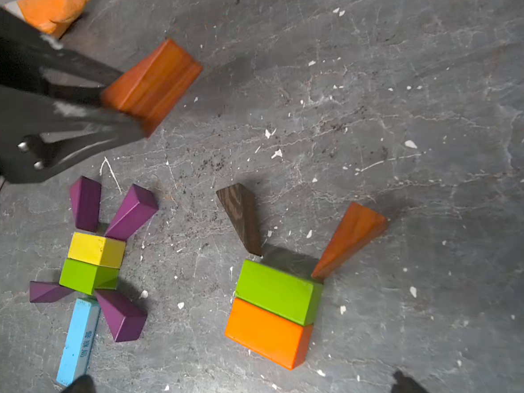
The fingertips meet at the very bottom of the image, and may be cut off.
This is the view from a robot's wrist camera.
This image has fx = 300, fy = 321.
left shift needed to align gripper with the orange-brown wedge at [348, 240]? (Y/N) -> N
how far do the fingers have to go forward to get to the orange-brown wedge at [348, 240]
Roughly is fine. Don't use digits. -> One hundred eighteen millimetres
